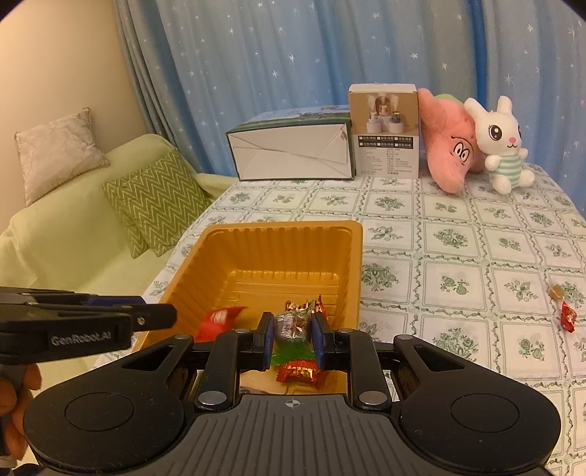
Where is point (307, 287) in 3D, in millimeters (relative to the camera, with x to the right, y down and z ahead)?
(20, 43, 350)

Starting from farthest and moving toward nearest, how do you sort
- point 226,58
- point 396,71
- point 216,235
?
1. point 226,58
2. point 396,71
3. point 216,235

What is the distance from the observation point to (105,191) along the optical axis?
101.7cm

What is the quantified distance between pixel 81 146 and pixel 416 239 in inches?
53.52

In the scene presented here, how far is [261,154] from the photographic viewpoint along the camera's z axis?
1.893ft

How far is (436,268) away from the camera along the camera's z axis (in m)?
0.325

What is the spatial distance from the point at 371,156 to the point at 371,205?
0.414 feet

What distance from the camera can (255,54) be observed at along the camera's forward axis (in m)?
0.795

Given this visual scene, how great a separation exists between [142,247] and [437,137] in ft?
3.899

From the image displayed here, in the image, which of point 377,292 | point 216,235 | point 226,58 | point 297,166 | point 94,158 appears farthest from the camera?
point 94,158

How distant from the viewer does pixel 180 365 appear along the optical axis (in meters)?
0.074

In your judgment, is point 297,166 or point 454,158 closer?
point 454,158

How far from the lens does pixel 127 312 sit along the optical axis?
0.144 metres

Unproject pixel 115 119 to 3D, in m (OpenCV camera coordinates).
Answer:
(-0.996, -0.755, 1.173)

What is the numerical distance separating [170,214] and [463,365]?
121.8 cm

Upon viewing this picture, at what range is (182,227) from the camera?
1.149 m

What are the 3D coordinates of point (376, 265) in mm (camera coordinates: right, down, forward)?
(113, 15, 354)

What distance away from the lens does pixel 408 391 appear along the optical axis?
6.8 cm

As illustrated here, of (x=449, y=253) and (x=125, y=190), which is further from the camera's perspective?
(x=125, y=190)

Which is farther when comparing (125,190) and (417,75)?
(125,190)

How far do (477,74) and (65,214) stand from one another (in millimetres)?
1539

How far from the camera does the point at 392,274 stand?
0.337 meters
